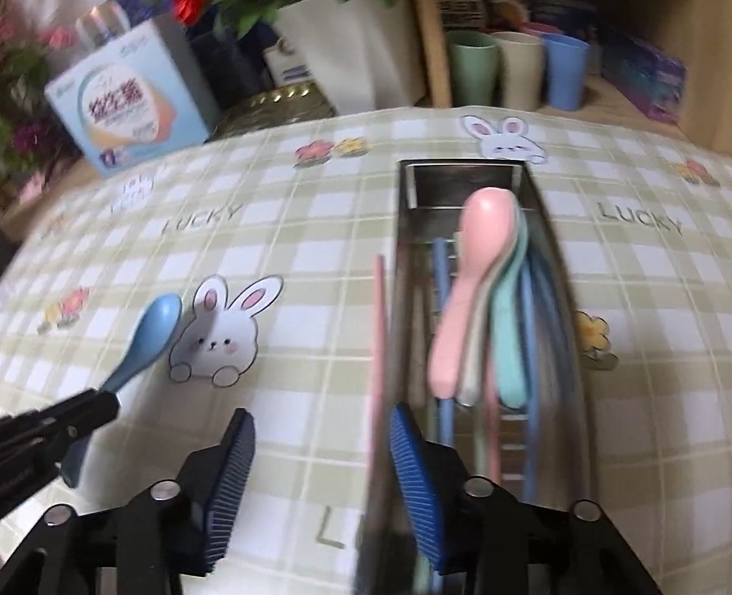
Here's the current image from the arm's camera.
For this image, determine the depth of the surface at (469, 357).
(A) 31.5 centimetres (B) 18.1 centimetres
(B)
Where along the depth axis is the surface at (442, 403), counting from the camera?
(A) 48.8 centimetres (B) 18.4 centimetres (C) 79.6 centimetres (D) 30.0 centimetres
(B)
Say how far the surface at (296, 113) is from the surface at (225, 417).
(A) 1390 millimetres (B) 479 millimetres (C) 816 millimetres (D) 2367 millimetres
(B)
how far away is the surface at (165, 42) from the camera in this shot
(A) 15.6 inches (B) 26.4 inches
(A)
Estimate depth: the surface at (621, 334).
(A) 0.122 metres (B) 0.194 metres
(B)
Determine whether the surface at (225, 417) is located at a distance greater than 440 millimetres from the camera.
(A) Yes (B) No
(B)
